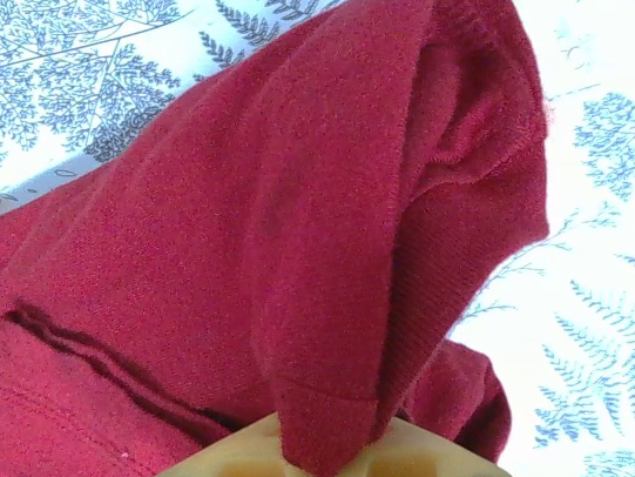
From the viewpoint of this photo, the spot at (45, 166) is 8 inches away.
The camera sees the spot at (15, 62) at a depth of 8 inches.
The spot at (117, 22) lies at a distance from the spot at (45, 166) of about 3 inches.
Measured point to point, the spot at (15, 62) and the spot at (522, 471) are 12 inches apart.
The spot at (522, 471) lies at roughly 9 inches from the camera.
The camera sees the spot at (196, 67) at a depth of 9 inches.
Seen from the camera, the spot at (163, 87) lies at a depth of 9 inches.
